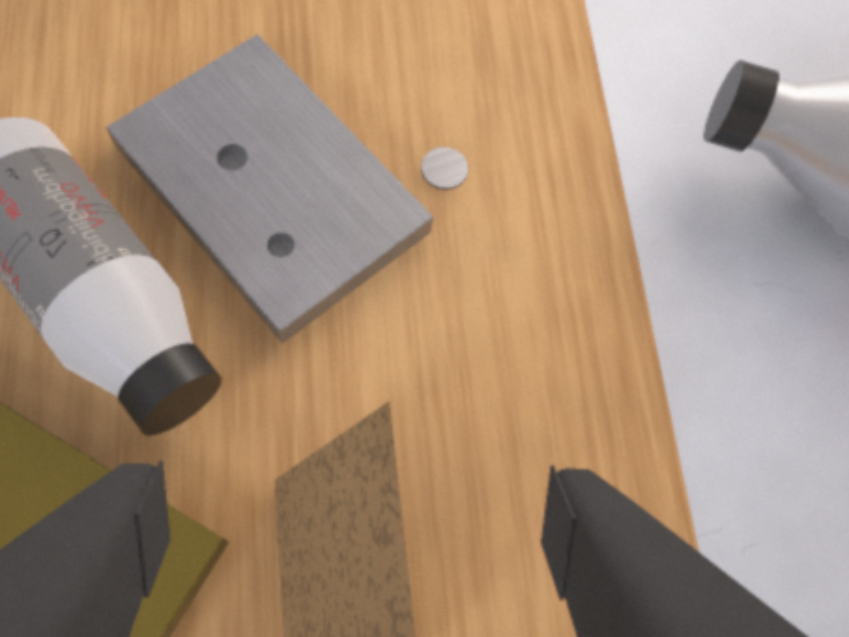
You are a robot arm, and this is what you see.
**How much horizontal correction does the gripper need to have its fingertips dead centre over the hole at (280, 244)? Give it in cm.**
11 cm

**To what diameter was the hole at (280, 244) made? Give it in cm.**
1 cm

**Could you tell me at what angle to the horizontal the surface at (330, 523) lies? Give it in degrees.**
68 deg

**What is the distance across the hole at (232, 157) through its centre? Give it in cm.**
1 cm

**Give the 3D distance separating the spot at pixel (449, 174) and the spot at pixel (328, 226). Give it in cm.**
6 cm

